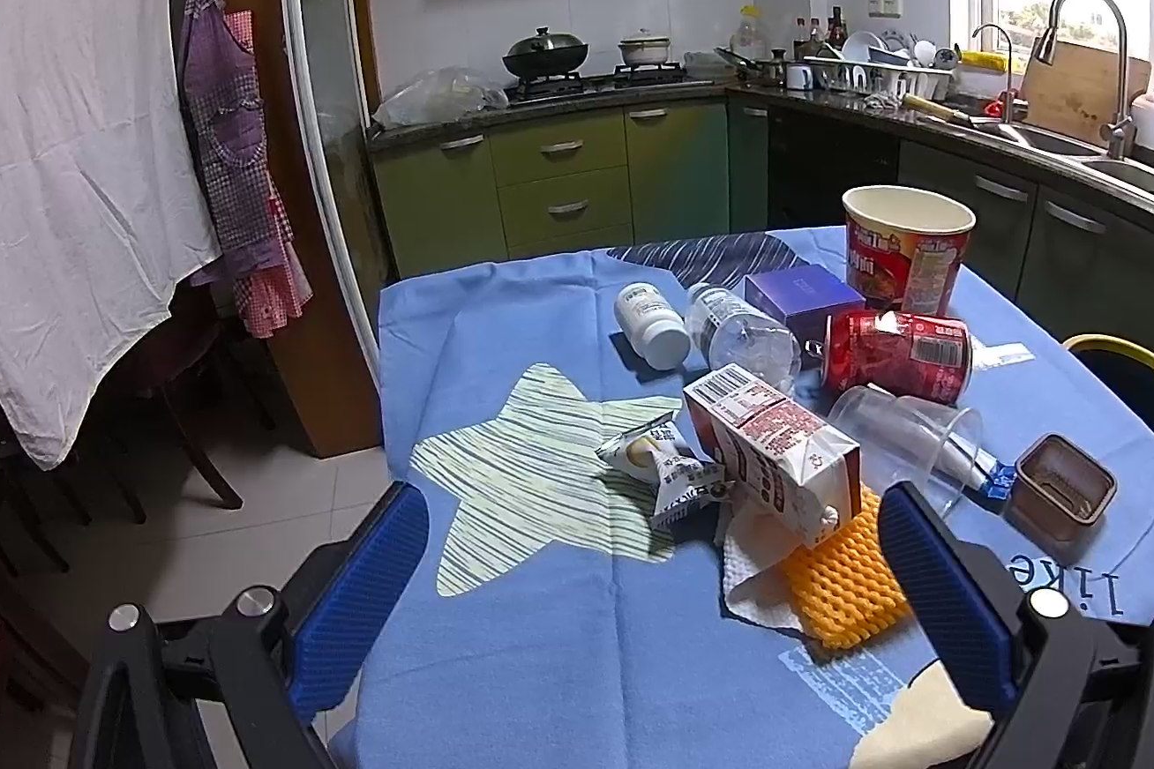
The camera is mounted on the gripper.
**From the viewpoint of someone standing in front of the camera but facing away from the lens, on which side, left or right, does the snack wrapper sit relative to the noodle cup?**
left

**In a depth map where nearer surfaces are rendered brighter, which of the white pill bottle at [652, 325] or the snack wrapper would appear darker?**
the white pill bottle

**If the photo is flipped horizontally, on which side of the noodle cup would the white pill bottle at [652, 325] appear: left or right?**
right

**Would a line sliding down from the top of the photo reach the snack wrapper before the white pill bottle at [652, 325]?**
no

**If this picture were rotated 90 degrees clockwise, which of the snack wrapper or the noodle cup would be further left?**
the snack wrapper

